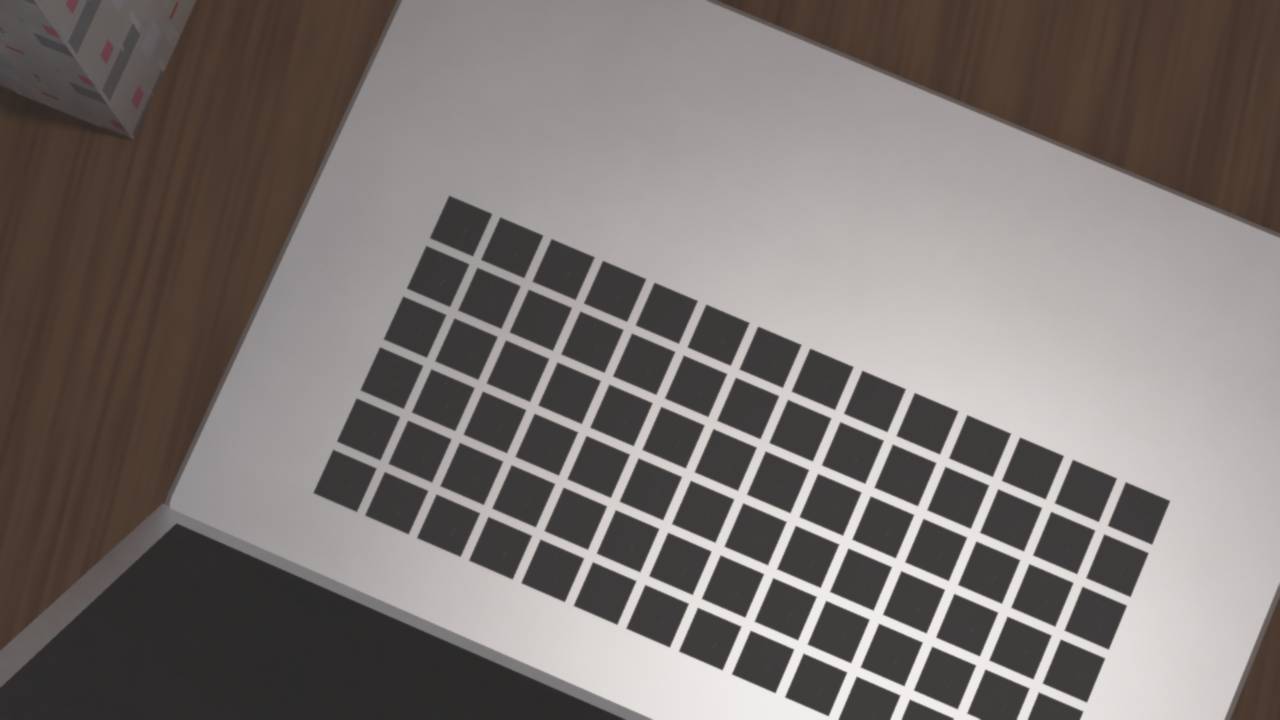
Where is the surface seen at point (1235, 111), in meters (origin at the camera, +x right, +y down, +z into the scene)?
(0.205, -0.085, 1.118)

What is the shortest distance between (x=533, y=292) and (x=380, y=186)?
0.064m

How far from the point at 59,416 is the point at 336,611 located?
126 mm

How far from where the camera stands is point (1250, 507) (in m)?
1.082

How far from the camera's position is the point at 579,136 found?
1109 mm

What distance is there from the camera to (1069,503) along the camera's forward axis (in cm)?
108.2

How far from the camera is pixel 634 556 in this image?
1082mm

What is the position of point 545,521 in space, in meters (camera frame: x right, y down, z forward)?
(-0.032, 0.054, 1.086)

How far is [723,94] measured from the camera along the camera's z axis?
1.111 m

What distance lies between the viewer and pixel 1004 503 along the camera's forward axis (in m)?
1.083

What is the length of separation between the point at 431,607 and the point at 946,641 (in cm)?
17.1

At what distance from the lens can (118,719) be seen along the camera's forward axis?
0.947 metres

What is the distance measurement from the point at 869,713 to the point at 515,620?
121mm

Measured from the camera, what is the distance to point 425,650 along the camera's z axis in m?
1.059
